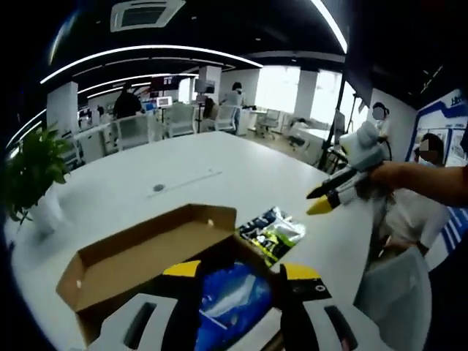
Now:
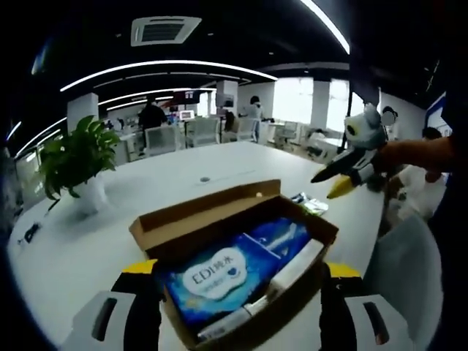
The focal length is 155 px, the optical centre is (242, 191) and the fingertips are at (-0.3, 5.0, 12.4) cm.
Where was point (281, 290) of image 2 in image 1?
out of view
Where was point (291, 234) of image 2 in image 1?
[246, 292]
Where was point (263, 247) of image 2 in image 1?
[206, 311]
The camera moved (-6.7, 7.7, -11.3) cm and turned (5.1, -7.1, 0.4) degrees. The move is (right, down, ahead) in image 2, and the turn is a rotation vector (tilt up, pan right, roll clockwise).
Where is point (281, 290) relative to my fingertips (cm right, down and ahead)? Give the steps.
Same point in image 1: out of view, so can't triangulate
Depth ≈ 17.3 cm
Right of the camera ≈ 5.3 cm
Down from the camera ≈ 13.4 cm
From the fingertips = (right, down, depth) - fingertips = (5.3, 13.4, 17.3) - (-0.3, 5.0, 12.4) = (5.6, 8.4, 4.9) cm
Between the fingers? no
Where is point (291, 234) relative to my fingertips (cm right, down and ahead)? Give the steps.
Same point in image 1: (246, 292)
Lens distortion: too large to triangulate
Depth ≈ 28.3 cm
Right of the camera ≈ 9.6 cm
Down from the camera ≈ 8.3 cm
From the fingertips = (right, down, depth) - fingertips = (9.6, 8.3, 28.3) - (-0.3, 5.0, 12.4) = (9.9, 3.3, 15.9) cm
Between the fingers? no
